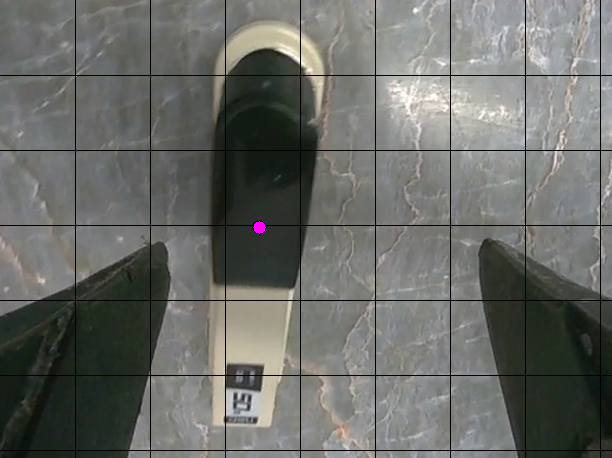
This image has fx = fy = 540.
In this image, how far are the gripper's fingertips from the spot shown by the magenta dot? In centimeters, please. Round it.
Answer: 2
